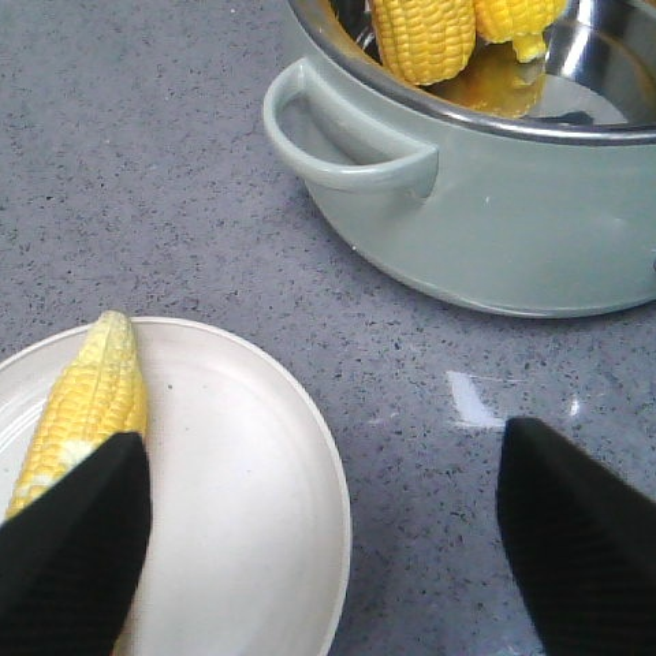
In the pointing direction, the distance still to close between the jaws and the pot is 12.7 cm.
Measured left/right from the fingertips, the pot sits 9.8 cm to the right.
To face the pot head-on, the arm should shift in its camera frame up.
